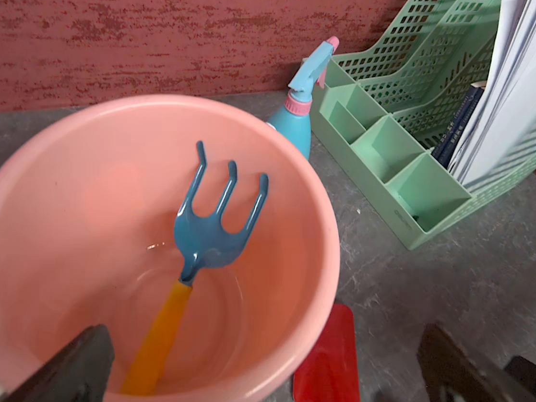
In a selfie-style mirrored version of this photo, is the pink bucket located at 147,100 on the left side?
no
A hand reaching in from which edge of the photo is less likely to knock the pink bucket located at 147,100, right or left?
right
